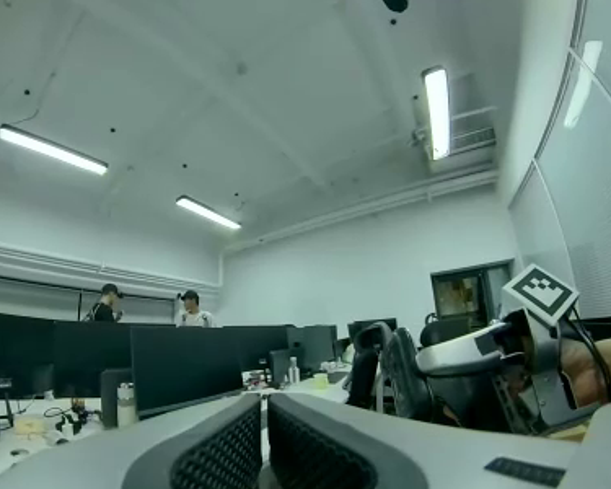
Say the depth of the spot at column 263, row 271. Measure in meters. 4.56 m.
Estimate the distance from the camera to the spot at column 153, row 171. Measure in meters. 3.10 m.
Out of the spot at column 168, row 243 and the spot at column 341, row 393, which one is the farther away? The spot at column 168, row 243.
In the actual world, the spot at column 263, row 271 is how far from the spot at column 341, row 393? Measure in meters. 3.40 m.
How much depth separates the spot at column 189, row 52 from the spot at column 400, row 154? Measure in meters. 1.83 m.
